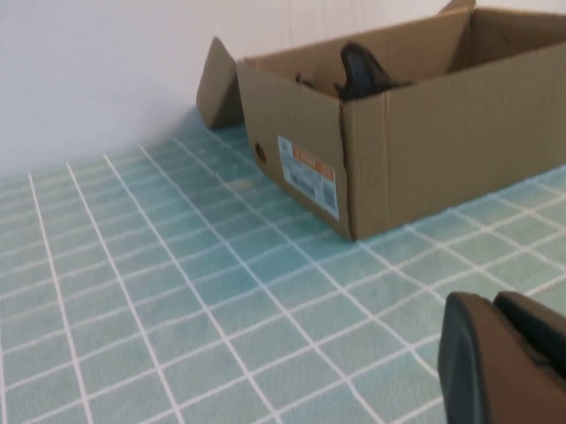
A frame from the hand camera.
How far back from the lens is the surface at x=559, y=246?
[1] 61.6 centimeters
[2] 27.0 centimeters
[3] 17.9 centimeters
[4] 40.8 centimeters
4
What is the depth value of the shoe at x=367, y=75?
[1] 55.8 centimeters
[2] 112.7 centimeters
1
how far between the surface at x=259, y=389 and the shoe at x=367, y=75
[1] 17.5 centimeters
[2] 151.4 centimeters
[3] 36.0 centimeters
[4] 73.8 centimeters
3
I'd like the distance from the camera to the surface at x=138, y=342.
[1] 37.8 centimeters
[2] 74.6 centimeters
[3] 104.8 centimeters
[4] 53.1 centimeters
1
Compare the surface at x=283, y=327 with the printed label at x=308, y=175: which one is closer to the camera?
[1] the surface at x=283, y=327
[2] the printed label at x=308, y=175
1
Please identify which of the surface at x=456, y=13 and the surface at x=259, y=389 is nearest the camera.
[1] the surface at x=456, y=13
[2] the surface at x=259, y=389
2
